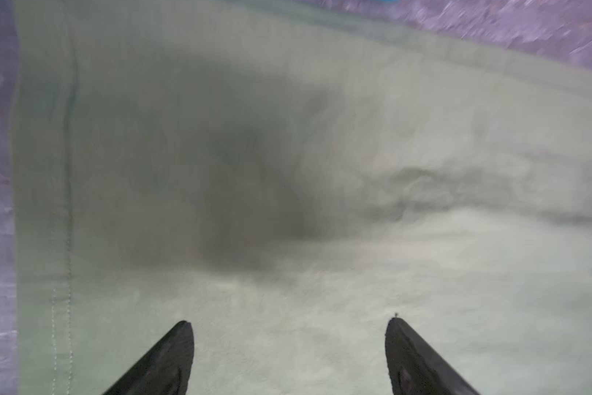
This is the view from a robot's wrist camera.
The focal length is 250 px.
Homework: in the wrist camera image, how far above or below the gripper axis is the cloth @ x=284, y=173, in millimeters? up: 37
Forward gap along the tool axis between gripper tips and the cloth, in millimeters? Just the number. 72
